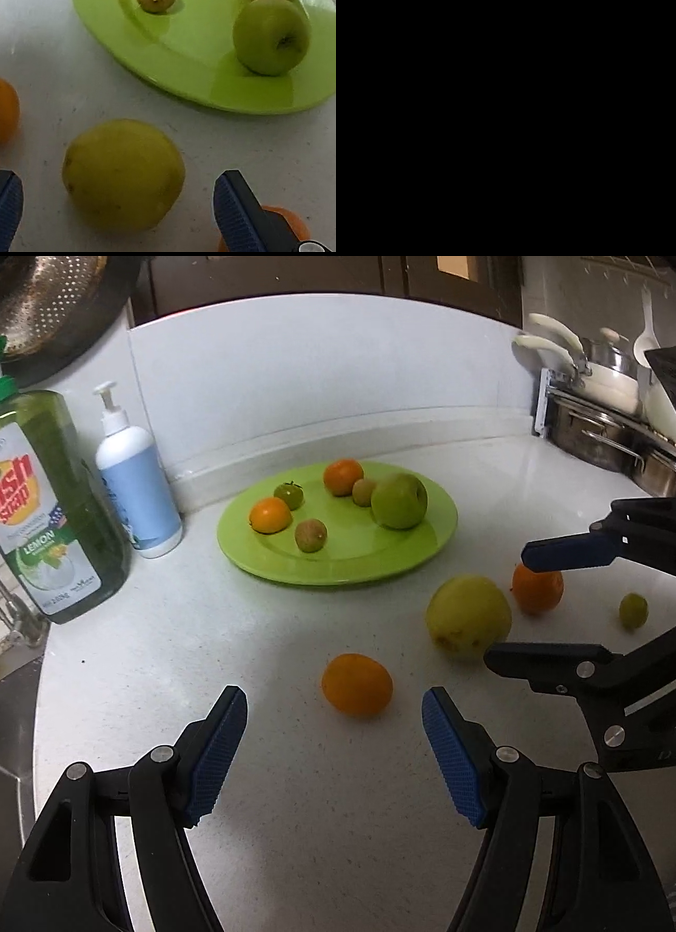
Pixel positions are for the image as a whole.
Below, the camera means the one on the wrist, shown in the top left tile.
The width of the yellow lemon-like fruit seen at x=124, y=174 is 4.9 cm.
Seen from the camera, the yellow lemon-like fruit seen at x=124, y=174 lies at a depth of 14.0 cm.
